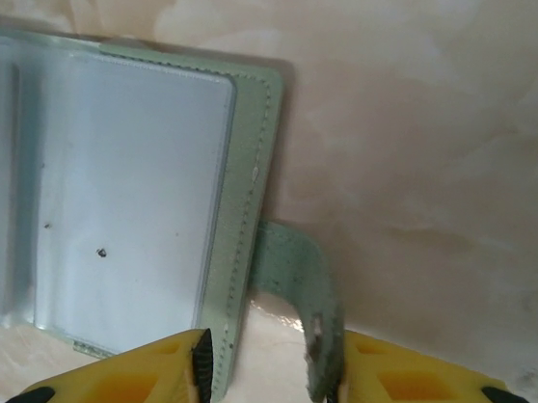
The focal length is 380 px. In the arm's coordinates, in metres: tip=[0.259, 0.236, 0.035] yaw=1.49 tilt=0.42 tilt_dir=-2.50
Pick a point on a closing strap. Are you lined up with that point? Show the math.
Closing strap: pixel (295, 269)
Where the gripper would land: (289, 311)
Gap right in the image ≈ 0.002 m
Gap up in the image ≈ 0.014 m
Image right, in the arm's axes = (cos(yaw), sin(yaw)) = (cos(1.49), sin(1.49)) = (0.081, 0.997)
Image up, in the arm's axes = (-sin(yaw), cos(yaw)) = (-0.997, 0.081)
Move = gap right × image right + gap up × image up = 0.002 × (0.081, 0.997) + 0.014 × (-0.997, 0.081) = (-0.014, 0.003) m
Target = tip + move = (0.259, 0.236) + (-0.014, 0.003) = (0.245, 0.239) m
Length of the move = √((-0.014)² + 0.003²) = 0.014 m
Lined up (within 0.02 m)? 0.014 < 0.02, so yes
